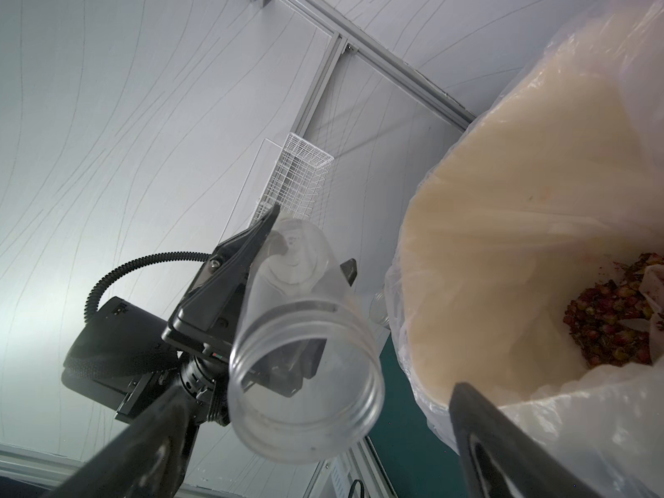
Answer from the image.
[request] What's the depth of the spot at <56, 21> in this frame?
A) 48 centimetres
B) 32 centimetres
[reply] A
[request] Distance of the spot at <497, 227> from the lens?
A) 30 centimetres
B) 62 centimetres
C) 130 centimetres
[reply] A
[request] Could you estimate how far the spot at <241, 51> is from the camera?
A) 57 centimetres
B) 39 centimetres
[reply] A
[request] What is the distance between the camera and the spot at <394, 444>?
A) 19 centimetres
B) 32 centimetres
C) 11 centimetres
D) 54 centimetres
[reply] D
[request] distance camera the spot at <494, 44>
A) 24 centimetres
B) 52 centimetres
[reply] B
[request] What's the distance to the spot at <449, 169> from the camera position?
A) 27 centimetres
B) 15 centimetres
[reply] A
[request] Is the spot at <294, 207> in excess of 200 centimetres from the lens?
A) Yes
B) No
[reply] B
